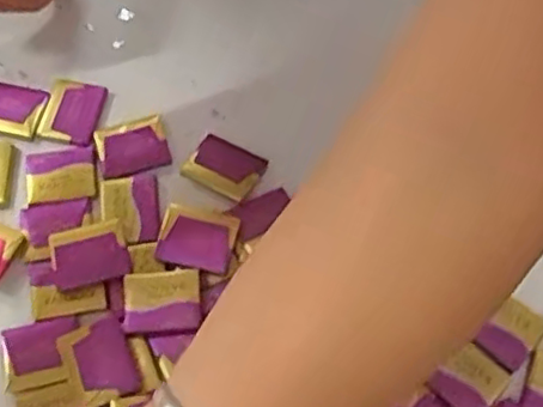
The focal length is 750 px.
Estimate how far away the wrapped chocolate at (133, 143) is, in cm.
42.6
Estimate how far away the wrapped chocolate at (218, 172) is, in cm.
41.6
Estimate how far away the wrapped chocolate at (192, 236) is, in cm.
39.5
